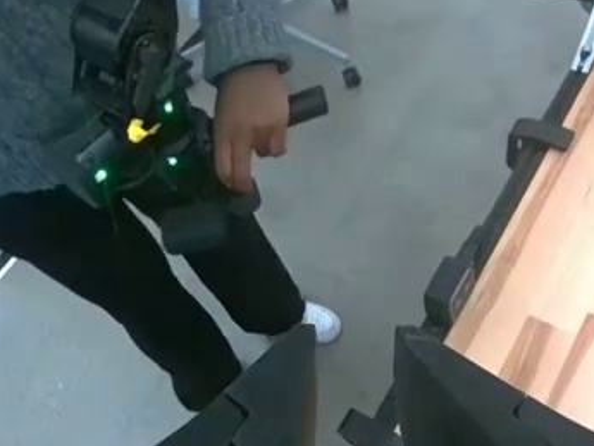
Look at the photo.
Would you say the surface at column 558, row 169 is behind the surface at column 417, row 102, depth-wise, from the camera's view? (Y/N) N.
Of the surface at column 35, row 297 and the surface at column 97, row 288, which one is farther from the camera? Tell me briefly. The surface at column 35, row 297, by depth.
What distance separates the surface at column 417, row 102 from the surface at column 558, row 169? Tell me briefly. Looks like 125.2 centimetres.
